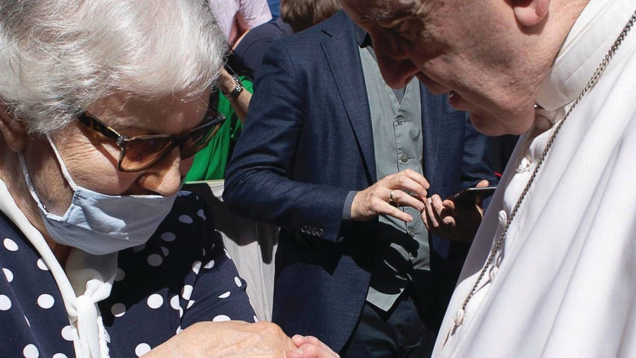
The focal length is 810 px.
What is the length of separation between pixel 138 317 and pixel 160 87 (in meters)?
0.59

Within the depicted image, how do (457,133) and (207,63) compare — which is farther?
(457,133)

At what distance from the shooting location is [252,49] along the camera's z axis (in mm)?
4835

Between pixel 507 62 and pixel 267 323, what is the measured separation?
89 centimetres

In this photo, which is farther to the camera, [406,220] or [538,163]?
[406,220]

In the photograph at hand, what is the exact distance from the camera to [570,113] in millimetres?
1537

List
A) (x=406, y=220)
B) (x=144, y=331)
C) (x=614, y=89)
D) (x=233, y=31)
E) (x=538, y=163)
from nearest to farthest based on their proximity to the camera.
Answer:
1. (x=614, y=89)
2. (x=538, y=163)
3. (x=144, y=331)
4. (x=406, y=220)
5. (x=233, y=31)

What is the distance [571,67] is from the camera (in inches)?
56.8

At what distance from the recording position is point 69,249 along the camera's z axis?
6.57ft

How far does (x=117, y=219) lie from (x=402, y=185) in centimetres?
114

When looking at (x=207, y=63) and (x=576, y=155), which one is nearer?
(x=576, y=155)

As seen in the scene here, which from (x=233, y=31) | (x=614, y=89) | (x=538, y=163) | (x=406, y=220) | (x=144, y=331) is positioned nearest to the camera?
(x=614, y=89)

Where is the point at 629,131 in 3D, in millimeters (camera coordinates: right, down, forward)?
(485, -75, 1257)

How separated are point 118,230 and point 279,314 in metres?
1.33

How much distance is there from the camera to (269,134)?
3.04 metres

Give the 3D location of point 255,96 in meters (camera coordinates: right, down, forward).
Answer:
(-0.24, -0.32, 3.13)

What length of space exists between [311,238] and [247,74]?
1542mm

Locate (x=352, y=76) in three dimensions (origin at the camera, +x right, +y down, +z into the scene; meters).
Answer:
(0.13, -0.38, 3.01)

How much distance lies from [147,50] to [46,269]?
1.82 ft

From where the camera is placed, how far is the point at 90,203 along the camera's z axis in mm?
1850

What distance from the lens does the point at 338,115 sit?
2985 millimetres

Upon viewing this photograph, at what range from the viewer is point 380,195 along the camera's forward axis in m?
2.77

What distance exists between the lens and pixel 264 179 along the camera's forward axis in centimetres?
304
